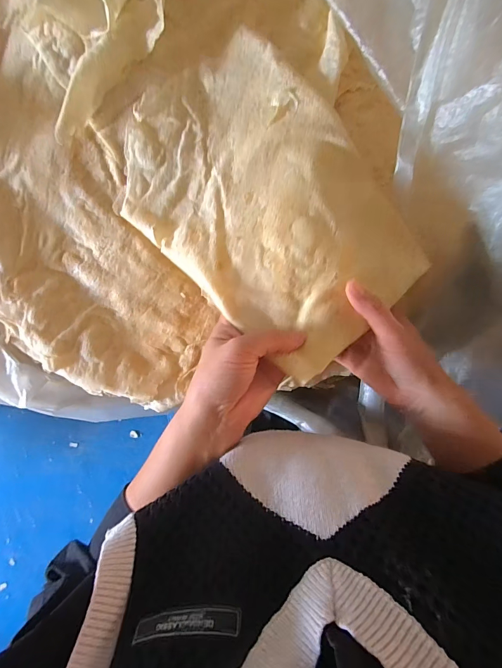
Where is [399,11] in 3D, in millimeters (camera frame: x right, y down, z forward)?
(131, -284, 316)

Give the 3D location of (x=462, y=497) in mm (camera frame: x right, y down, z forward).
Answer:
(144, 112, 239)

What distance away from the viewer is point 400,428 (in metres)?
0.393

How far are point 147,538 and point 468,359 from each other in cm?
34.9

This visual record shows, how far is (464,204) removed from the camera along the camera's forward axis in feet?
1.078

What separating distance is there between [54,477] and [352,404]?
1316 millimetres

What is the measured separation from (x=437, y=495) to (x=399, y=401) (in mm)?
95

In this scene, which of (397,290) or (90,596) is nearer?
(90,596)

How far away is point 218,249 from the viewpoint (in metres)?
0.333

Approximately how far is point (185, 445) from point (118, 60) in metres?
0.358

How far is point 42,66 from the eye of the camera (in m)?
0.349

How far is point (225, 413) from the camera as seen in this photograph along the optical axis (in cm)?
28.9

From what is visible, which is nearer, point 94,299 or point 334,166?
point 334,166

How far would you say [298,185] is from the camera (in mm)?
322

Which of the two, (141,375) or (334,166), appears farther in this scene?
(141,375)

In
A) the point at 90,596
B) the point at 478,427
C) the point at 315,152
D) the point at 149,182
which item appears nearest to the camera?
the point at 90,596

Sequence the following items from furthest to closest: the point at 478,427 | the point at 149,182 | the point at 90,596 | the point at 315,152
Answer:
the point at 149,182 → the point at 315,152 → the point at 478,427 → the point at 90,596

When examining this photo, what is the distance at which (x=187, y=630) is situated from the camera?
19.6 cm

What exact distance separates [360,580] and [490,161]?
1.085ft

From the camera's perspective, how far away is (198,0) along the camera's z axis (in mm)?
343

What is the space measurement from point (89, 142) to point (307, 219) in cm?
23.5

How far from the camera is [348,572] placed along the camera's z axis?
0.207 meters

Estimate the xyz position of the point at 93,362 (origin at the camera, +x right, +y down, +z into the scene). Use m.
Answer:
(-0.165, 0.030, 0.377)
